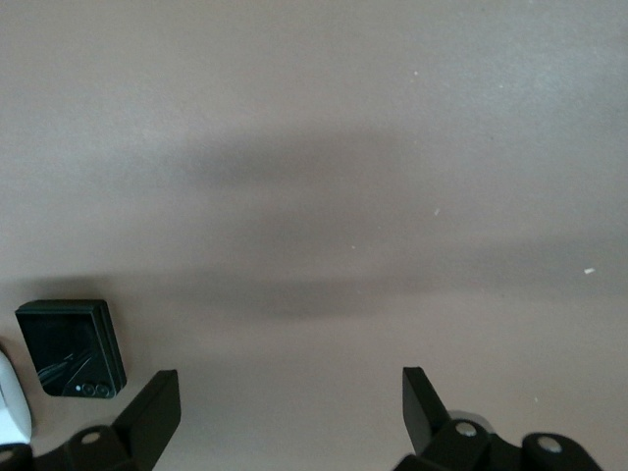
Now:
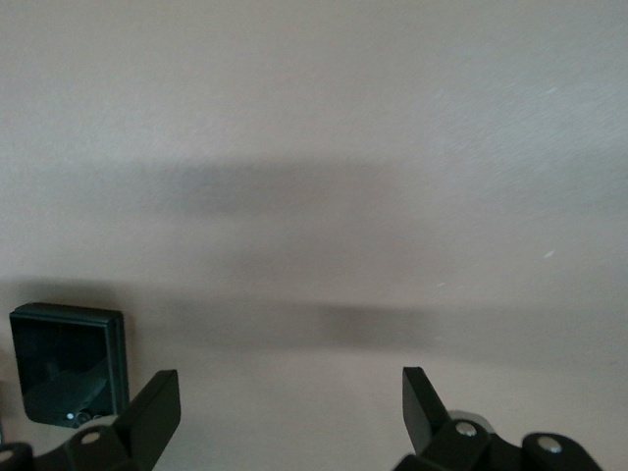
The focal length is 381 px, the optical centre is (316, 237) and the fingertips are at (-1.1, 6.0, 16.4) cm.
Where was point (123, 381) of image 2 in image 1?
[115, 356]
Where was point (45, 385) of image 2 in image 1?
[54, 366]
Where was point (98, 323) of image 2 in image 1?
[86, 311]
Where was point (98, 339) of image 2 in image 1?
[89, 324]
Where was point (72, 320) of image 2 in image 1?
[65, 311]
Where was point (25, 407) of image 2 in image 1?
[42, 385]
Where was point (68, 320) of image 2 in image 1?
[62, 311]
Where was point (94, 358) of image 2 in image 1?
[88, 341]
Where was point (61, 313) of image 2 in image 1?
[56, 306]
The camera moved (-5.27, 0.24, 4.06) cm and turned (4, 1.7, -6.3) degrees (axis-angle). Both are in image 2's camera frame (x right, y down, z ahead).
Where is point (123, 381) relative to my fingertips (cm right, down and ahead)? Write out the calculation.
Match in image 1: (115, 356)
Lens distortion: small
Corrected for the turn = (115, 356) rotated by (-4, -1.7, 6.3) degrees = (82, 364)
Disparity in x = 82 - 123 = -41 px
Pixels from centre = 82 - 316 = -234 px
Depth = (focal length × move right - pixels from centre × move ahead) / disparity = (381 × (-5.27) - (-234) × 4.06) / (-41) = (-2007.87 - (-950.04)) / (-41) = -1057.83 / (-41) = 25.8 cm
Right of the camera ≈ -13.2 cm
Down from the camera ≈ 9.9 cm
From the fingertips = (right, down, depth) - fingertips = (-13.2, 9.9, 25.8) - (-1.1, 6.0, 16.4) = (-12.1, 3.9, 9.4) cm
Would the fingertips close on that exact spot? no
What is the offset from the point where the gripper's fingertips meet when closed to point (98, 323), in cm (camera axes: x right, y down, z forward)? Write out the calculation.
Match in image 1: (86, 311)
Lens distortion: small
Corrected for the turn = (86, 311) rotated by (-4, -1.7, 6.3) degrees = (58, 313)
Disparity in x = 58 - 98 = -40 px
Pixels from centre = 58 - 316 = -258 px
Depth = (focal length × move right - pixels from centre × move ahead) / disparity = (381 × (-5.27) - (-258) × 4.06) / (-40) = (-2007.87 - (-1047.48)) / (-40) = -960.39 / (-40) = 24.0 cm
Right of the camera ≈ -13.9 cm
Down from the camera ≈ 5.5 cm
From the fingertips = (right, down, depth) - fingertips = (-13.9, 5.5, 24.0) - (-1.1, 6.0, 16.4) = (-12.8, -0.5, 7.6) cm
Would the fingertips close on that exact spot? no
